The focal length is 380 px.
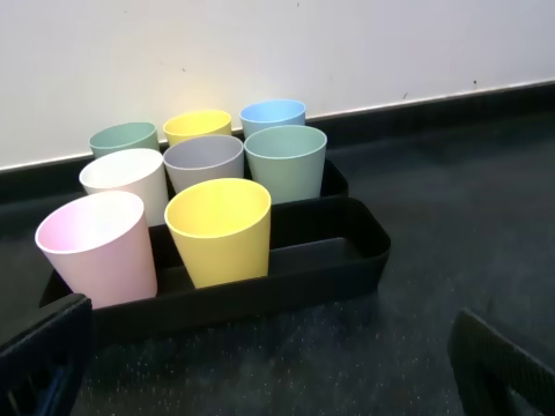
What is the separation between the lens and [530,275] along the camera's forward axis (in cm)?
30.9

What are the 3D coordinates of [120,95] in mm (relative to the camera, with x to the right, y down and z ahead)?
(-204, -147, 475)

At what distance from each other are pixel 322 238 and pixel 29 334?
31.3cm

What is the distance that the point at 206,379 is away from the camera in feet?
0.819

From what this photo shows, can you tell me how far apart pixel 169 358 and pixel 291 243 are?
15.6cm

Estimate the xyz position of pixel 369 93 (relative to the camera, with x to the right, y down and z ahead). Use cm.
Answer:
(12.8, -16.1, 53.4)

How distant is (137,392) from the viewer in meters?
0.244

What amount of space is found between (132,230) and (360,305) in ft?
0.599

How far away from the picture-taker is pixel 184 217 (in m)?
0.295

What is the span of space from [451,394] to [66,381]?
22.8cm

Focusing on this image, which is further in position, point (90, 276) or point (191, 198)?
point (191, 198)

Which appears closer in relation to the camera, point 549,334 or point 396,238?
point 549,334

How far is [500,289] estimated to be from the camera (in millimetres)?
298

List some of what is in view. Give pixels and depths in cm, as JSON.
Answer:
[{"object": "tray", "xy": [354, 236], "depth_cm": 35.8}]

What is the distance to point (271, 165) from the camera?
1.158 ft

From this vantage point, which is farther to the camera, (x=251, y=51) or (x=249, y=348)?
(x=251, y=51)

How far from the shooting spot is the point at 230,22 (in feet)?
1.509

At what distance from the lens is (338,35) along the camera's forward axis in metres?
0.487
